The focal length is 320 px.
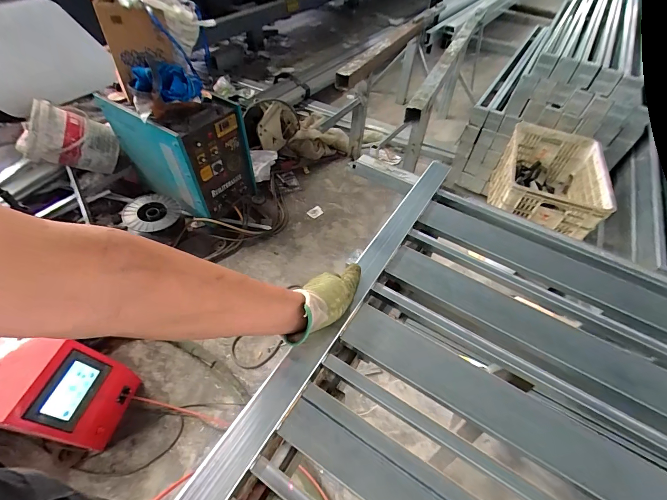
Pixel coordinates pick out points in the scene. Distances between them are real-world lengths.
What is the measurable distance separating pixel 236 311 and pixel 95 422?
1.10m

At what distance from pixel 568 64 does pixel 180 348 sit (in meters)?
2.08

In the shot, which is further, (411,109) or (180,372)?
(411,109)

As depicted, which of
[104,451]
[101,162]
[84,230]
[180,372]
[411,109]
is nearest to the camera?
[84,230]

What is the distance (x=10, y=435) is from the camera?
3.592 ft

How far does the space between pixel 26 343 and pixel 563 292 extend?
1.48 meters

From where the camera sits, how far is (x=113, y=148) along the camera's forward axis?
178.8 cm

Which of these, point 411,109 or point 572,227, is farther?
point 411,109

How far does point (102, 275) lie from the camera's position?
26.0 cm

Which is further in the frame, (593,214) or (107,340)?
(107,340)

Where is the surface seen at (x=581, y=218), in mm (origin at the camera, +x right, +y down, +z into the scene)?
(891, -113, 1151)

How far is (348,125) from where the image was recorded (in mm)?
2363

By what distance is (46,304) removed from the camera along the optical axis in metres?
0.24

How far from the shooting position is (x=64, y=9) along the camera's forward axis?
1.72m

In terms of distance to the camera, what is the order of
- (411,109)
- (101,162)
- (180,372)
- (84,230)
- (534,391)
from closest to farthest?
(84,230) → (534,391) → (180,372) → (411,109) → (101,162)

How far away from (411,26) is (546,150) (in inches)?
51.69

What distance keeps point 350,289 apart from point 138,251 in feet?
1.05

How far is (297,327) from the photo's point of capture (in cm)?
46.0

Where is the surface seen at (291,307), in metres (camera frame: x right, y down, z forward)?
(-0.057, 0.078, 0.437)

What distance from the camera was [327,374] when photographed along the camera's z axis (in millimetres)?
545

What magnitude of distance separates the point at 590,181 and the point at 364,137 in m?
1.51

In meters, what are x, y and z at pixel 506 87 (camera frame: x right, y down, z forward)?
(0.986, -0.926, 1.821)

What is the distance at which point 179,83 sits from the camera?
1302mm
